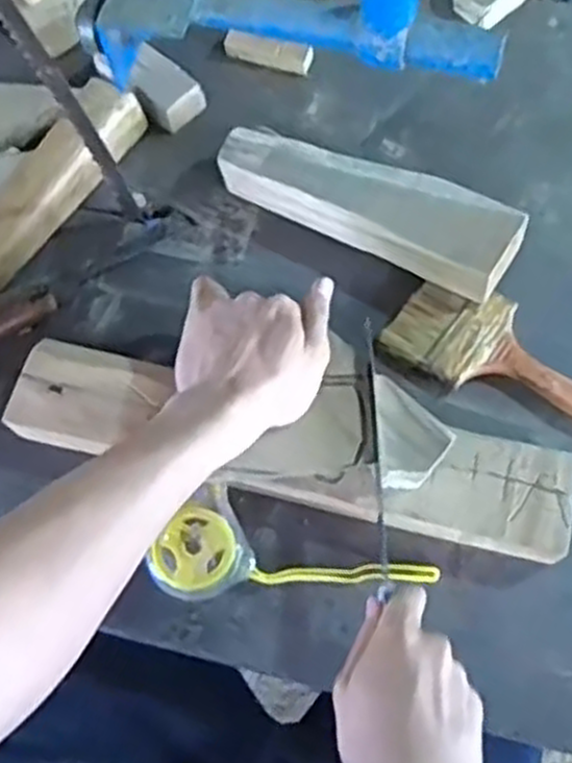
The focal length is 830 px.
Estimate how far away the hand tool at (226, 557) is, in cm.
57.0
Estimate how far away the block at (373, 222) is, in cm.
66.6
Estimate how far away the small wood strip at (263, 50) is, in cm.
74.9
